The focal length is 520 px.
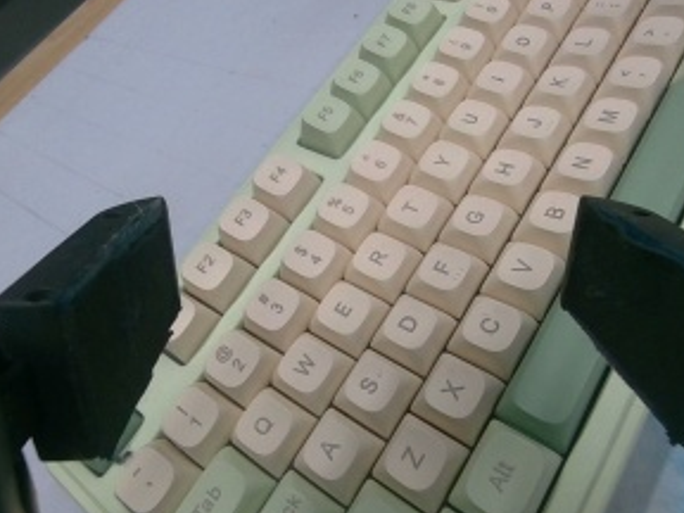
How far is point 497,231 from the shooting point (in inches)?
5.73

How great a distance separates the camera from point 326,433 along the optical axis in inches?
5.12

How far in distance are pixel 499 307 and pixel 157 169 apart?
192mm

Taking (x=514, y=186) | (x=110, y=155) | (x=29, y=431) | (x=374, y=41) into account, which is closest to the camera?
(x=29, y=431)

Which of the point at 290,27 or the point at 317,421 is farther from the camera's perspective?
the point at 290,27

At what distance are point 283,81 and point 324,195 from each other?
0.117m

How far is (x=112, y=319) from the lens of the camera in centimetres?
7.9

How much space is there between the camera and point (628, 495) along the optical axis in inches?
5.03

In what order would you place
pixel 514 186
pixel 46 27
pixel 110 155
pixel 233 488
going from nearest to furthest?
pixel 233 488 < pixel 514 186 < pixel 110 155 < pixel 46 27

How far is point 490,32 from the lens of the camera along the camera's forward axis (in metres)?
0.184

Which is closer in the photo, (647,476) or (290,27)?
(647,476)

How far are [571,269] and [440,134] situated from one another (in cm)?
8.4

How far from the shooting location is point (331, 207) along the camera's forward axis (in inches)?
6.34

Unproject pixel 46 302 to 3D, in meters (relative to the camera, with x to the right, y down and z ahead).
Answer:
(-0.039, 0.006, 0.067)

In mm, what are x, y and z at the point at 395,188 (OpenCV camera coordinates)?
(17, -21, 164)

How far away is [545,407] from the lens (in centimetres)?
11.8

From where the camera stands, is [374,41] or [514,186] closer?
[514,186]

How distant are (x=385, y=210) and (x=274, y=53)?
0.161m

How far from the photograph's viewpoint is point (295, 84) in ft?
0.849

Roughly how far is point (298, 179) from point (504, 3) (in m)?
0.101

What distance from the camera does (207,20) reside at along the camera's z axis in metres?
0.320

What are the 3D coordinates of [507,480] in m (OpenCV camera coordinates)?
(0.037, 0.050, 0.113)

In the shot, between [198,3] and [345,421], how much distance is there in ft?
0.999
